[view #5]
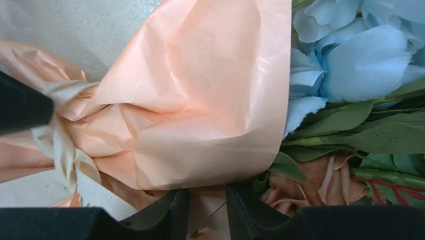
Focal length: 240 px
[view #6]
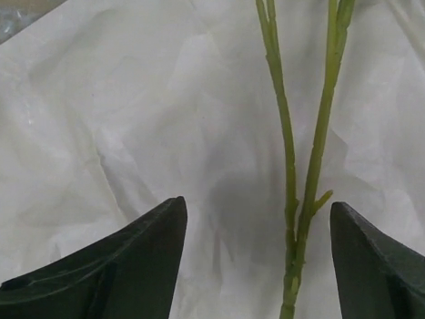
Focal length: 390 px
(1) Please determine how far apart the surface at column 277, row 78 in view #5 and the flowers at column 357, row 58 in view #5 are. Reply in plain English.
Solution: The estimated distance from the flowers at column 357, row 58 in view #5 to the surface at column 277, row 78 in view #5 is 3.4 cm.
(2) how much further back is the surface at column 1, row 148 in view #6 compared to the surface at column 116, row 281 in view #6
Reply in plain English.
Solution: The extra depth of the surface at column 1, row 148 in view #6 over the surface at column 116, row 281 in view #6 is 10.4 cm.
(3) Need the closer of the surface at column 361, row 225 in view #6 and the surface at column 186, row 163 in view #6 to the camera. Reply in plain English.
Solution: When the surface at column 361, row 225 in view #6 and the surface at column 186, row 163 in view #6 are compared by distance to the camera, the closer is the surface at column 361, row 225 in view #6.
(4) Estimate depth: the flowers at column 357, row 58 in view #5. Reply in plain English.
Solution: The flowers at column 357, row 58 in view #5 is at a depth of 9.1 cm.
